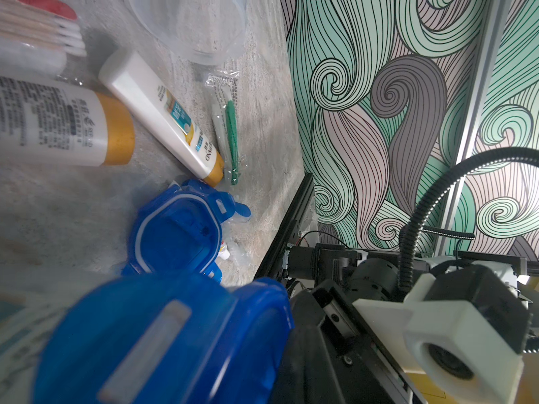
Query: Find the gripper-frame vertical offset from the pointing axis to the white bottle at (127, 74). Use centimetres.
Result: 9.3 up
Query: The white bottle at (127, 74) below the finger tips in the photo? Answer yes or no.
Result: No.
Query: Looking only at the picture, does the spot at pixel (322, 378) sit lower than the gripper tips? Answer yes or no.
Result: Yes.
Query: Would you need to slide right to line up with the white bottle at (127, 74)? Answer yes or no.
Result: No.
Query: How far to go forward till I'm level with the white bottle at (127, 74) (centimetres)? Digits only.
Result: 10.1
